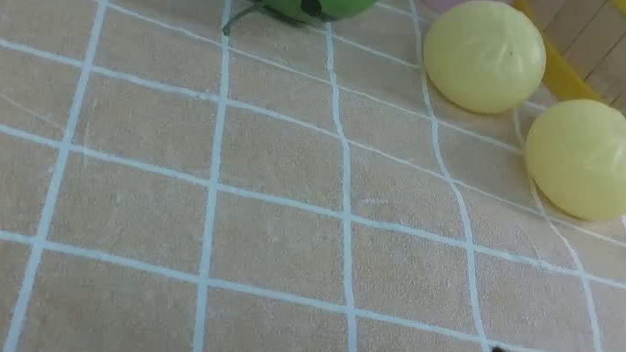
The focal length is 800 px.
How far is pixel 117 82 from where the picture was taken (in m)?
0.277

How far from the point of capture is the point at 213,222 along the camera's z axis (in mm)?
250

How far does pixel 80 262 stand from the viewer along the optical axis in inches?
8.62

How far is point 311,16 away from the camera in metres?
0.339

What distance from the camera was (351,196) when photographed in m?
0.287

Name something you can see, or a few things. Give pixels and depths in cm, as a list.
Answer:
- yellow buns (485, 57): 35.0 cm

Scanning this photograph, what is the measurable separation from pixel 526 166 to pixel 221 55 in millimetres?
141

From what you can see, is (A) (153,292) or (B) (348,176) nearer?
(A) (153,292)

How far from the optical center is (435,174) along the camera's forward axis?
0.320 m

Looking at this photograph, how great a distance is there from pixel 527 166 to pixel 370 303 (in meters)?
0.125

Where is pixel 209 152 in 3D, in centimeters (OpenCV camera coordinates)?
(-3.5, -0.8, 27.1)

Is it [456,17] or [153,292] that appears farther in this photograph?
[456,17]

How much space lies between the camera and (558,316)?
291 mm

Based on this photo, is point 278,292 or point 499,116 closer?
point 278,292

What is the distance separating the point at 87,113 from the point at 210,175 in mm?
44

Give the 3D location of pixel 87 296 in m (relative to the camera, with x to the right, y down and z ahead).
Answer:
(-0.061, 0.032, 0.212)

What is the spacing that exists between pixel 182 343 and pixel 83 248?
0.128 feet

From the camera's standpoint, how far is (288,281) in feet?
0.808
